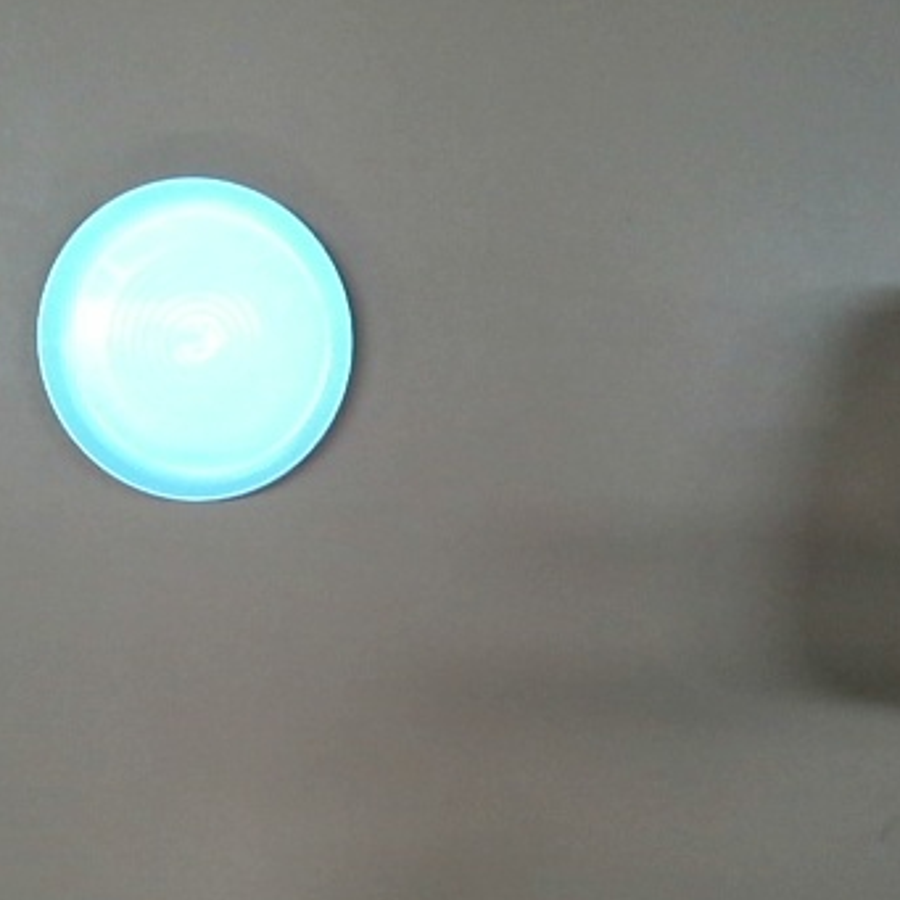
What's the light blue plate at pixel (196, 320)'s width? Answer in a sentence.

For the light blue plate at pixel (196, 320), the width is 185 mm.

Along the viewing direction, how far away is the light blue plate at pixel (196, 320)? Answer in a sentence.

Relative to the camera, the light blue plate at pixel (196, 320) sits at a depth of 607 mm.

